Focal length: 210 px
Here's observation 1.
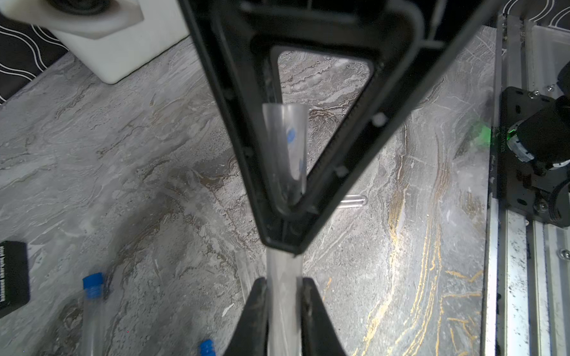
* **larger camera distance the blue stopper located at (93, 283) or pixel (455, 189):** pixel (455, 189)
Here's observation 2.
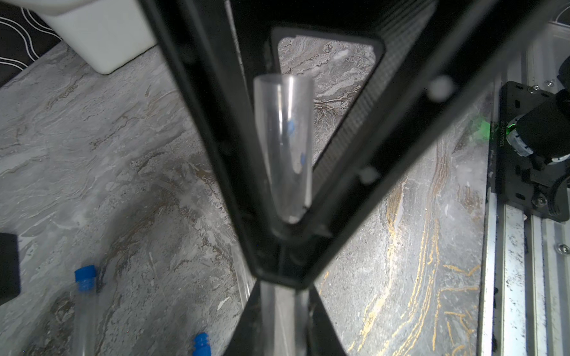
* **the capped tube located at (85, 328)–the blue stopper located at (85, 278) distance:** 4.3cm
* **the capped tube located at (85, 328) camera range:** 21.7cm
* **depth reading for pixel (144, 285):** 23.2cm
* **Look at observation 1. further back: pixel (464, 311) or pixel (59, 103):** pixel (59, 103)
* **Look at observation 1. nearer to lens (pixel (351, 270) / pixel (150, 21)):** pixel (351, 270)
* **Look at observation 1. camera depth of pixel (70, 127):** 32.5cm
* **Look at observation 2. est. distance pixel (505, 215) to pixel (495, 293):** 9.0cm
